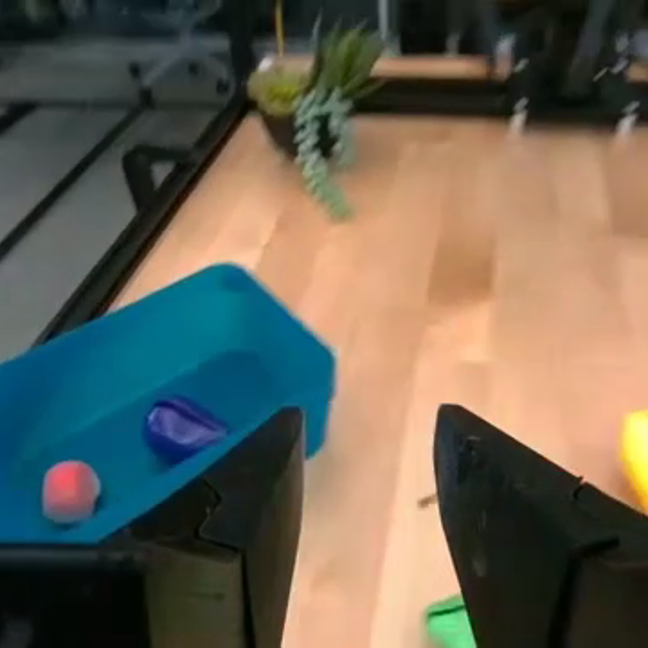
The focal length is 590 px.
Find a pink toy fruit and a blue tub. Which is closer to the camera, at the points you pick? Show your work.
Pink toy fruit: pixel (71, 488), depth ≈ 30.5 cm
Blue tub: pixel (207, 342), depth ≈ 39.7 cm
Compare the depths: 30.5 < 39.7
Answer: pink toy fruit
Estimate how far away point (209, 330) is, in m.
0.393
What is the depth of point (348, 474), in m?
0.328
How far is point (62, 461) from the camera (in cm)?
31.6
